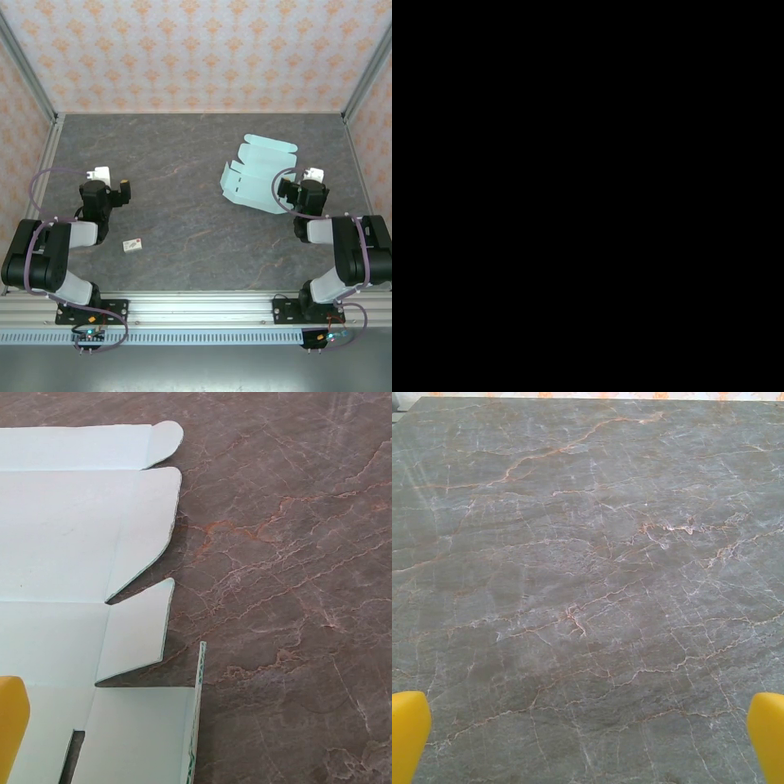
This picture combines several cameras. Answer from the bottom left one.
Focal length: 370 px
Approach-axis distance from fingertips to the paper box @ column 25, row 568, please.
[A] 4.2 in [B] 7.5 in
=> A
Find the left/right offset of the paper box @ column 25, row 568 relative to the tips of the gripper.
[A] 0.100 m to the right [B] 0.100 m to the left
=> B
